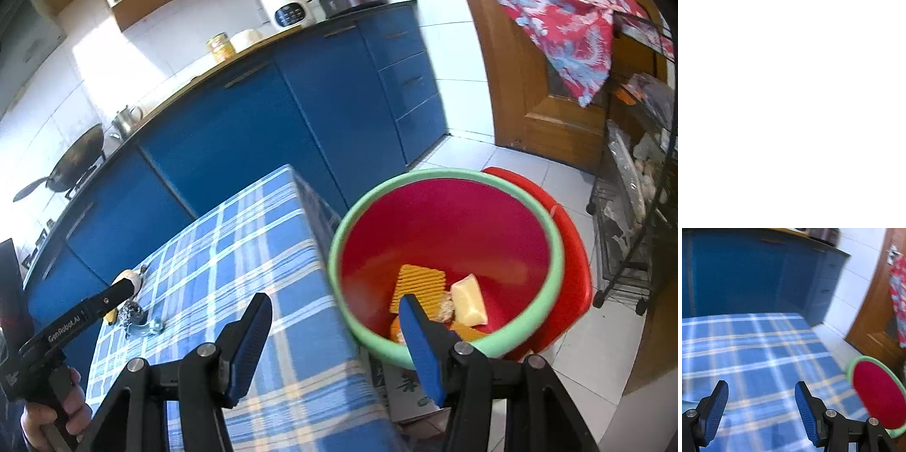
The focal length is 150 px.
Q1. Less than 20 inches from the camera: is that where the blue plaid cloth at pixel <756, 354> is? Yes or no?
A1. Yes

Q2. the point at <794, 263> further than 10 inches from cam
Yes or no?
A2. Yes

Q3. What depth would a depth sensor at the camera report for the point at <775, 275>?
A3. 28.4 inches

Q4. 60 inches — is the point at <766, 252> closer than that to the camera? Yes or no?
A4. Yes

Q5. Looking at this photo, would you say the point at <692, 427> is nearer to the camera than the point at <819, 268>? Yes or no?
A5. Yes

